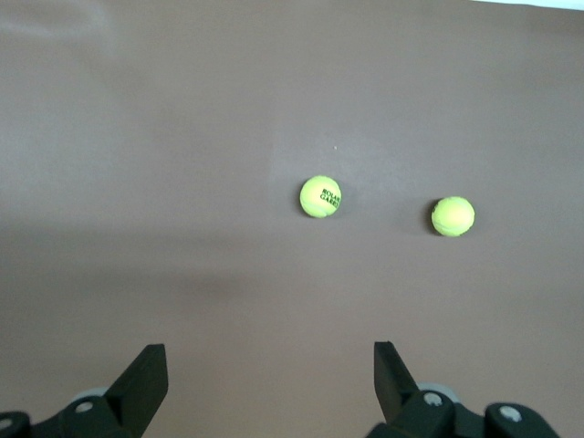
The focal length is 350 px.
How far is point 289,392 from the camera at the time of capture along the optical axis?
2.105ft

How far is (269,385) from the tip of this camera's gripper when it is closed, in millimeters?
534

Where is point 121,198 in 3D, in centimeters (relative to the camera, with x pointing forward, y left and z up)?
(60.6, 29.7, 3.8)

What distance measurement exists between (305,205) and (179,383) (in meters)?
0.394

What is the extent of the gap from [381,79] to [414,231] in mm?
271

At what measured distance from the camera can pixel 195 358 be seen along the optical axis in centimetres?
63.0

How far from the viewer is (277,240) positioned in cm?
62.1

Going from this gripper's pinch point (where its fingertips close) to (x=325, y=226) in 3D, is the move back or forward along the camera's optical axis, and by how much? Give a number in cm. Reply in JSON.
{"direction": "forward", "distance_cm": 45.9}

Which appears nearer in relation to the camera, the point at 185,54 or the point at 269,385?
the point at 185,54

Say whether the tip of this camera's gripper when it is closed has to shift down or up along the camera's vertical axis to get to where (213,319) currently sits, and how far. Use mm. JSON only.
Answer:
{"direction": "down", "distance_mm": 117}

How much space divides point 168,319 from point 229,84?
0.424 meters

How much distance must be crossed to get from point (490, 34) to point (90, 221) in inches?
30.12

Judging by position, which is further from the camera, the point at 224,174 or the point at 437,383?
the point at 437,383

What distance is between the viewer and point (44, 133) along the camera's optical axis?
59.2 cm

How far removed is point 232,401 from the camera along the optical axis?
0.639m

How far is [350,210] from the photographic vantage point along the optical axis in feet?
2.043

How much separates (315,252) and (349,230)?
72mm

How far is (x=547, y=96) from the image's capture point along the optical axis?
617 mm

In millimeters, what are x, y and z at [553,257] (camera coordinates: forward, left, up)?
(639, -474, -68)

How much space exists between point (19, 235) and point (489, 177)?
2.724ft

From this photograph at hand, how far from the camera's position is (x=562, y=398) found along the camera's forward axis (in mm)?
660

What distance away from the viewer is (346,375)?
643mm

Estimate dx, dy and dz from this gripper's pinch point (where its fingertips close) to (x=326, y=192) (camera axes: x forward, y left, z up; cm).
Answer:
(39.7, -6.2, 10.5)

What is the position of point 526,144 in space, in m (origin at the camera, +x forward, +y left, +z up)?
(0.623, -0.413, 0.135)

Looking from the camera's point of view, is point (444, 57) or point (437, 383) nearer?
point (444, 57)
